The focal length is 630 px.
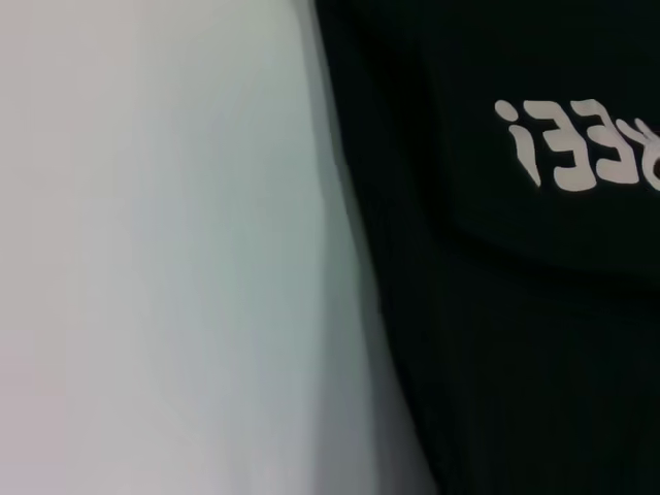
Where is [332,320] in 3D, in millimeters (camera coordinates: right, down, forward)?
(3, 23, 214)

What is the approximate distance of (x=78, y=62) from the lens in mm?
211

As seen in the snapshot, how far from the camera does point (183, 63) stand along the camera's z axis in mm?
232

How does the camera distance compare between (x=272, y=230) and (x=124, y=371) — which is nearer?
(x=124, y=371)

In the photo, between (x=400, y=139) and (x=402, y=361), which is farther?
(x=400, y=139)

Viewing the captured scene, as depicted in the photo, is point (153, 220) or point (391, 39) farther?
point (391, 39)

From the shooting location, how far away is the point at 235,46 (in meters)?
0.25

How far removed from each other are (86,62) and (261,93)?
64mm

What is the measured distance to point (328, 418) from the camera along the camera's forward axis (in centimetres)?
19.7

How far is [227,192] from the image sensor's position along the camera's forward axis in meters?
0.22

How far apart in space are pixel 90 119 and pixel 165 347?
0.259 ft

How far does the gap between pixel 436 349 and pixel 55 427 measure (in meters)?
0.12

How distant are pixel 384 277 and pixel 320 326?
0.03 meters

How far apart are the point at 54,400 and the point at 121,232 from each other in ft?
0.17

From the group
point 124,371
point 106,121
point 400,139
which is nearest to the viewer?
point 124,371

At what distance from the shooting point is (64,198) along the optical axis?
0.19 meters

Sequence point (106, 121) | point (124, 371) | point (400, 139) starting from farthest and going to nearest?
1. point (400, 139)
2. point (106, 121)
3. point (124, 371)

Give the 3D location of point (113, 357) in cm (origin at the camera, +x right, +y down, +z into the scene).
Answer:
(-5.8, 2.9, 17.4)

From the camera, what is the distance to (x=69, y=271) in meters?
0.18

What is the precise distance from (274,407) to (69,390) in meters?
0.06

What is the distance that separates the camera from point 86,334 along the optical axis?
0.17 metres

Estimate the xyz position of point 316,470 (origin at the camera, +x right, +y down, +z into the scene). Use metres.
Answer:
(-0.002, 0.065, 0.187)

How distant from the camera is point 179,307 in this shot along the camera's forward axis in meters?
0.19
